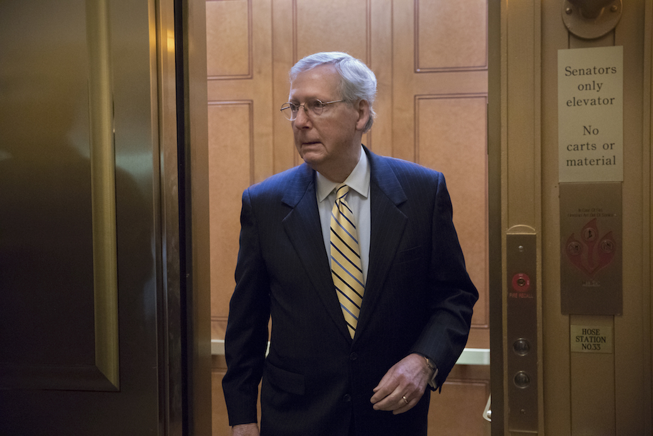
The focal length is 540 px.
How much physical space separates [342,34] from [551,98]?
63.2 inches

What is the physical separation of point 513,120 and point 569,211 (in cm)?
29

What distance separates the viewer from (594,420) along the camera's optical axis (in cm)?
146

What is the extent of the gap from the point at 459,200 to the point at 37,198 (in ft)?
6.45

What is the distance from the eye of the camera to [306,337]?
153 centimetres

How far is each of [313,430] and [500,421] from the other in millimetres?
527

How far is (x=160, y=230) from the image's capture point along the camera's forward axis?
1.51 metres

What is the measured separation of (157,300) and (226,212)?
4.94 ft

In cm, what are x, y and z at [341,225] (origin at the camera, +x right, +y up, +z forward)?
(5, -2, 158)

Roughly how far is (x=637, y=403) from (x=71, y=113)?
1728 mm

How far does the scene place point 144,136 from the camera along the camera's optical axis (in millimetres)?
1479

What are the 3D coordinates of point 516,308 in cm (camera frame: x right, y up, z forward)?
(52, -25, 147)

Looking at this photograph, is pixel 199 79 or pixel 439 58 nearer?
pixel 199 79

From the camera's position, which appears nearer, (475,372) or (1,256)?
(1,256)

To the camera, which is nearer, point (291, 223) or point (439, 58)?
point (291, 223)

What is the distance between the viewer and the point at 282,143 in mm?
2918

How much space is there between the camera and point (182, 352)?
63.6 inches

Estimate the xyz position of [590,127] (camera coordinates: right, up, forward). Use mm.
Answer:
(699, 239, 1424)

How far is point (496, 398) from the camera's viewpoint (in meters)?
1.52

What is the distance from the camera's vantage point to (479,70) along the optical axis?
273 cm

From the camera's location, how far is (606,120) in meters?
1.42
